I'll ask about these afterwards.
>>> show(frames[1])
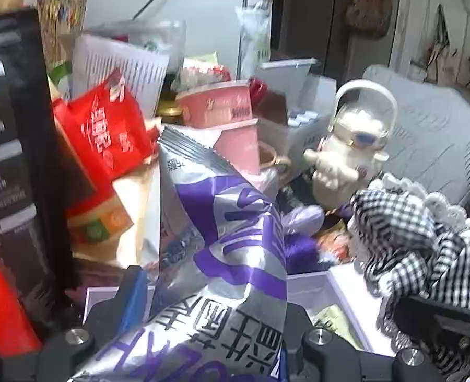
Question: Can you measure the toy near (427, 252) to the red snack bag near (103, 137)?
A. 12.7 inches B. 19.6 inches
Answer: A. 12.7 inches

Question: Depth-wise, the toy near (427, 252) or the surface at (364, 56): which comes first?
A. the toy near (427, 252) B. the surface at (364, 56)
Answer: A. the toy near (427, 252)

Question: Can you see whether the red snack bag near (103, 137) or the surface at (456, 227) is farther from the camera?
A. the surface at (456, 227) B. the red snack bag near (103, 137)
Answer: B. the red snack bag near (103, 137)

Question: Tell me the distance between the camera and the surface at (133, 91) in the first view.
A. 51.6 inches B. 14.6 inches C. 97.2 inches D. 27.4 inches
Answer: B. 14.6 inches

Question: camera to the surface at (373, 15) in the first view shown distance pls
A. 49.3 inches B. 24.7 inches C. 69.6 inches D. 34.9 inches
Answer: C. 69.6 inches

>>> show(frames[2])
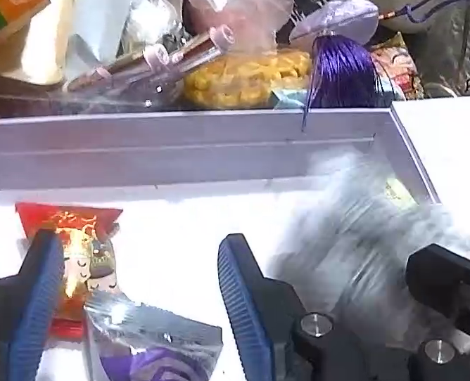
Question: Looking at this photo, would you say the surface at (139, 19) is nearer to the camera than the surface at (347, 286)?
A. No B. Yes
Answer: A. No

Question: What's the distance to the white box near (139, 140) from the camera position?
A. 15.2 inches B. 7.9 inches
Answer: B. 7.9 inches

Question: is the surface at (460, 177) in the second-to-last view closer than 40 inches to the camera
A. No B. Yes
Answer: B. Yes

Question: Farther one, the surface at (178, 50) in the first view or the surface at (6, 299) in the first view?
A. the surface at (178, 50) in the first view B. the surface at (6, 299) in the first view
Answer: A. the surface at (178, 50) in the first view

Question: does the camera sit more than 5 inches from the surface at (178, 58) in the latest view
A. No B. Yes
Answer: B. Yes

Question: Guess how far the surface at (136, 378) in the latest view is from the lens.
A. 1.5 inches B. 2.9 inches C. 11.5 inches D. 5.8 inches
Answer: D. 5.8 inches

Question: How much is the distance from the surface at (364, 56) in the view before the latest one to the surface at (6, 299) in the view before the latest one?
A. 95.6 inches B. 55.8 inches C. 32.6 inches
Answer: A. 95.6 inches

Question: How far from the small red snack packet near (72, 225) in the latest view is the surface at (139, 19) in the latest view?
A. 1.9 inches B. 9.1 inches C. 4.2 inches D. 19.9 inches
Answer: C. 4.2 inches

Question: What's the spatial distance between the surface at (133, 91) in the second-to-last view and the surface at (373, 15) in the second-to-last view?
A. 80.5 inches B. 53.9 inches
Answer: A. 80.5 inches

